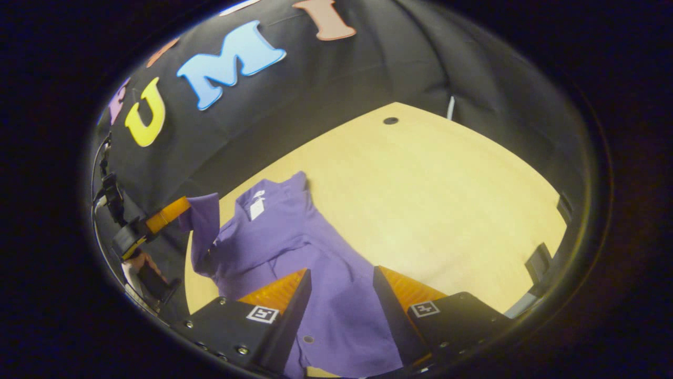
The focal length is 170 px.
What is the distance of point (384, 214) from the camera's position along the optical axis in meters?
0.29

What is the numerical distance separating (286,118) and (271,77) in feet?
0.64

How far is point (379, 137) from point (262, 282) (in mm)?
532

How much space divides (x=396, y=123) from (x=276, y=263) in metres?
0.58

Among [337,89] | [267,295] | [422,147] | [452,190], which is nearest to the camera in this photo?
[267,295]

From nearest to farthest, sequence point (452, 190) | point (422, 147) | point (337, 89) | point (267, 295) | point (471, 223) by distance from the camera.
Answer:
point (267, 295) → point (471, 223) → point (452, 190) → point (422, 147) → point (337, 89)

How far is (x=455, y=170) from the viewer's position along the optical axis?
0.29m

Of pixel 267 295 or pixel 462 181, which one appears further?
pixel 462 181

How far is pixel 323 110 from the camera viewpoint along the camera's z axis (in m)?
0.58

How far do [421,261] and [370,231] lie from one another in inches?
4.18

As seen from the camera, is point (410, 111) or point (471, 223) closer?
point (471, 223)

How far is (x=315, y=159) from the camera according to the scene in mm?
530

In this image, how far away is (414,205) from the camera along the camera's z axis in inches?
11.11

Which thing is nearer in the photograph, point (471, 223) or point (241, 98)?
point (471, 223)

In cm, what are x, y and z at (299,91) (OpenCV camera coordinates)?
(-13.5, -41.3, 48.7)

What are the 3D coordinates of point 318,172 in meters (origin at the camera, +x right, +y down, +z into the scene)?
(-0.054, -0.068, 0.473)

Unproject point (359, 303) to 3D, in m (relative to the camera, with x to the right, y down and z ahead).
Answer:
(0.032, 0.175, 0.189)

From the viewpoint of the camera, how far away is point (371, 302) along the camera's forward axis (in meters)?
0.18

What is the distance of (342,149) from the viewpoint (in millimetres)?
512

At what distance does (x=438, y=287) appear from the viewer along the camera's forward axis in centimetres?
17.0

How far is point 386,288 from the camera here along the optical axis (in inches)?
4.03

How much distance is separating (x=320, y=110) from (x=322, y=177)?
336mm

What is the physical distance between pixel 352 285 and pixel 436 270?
126 millimetres
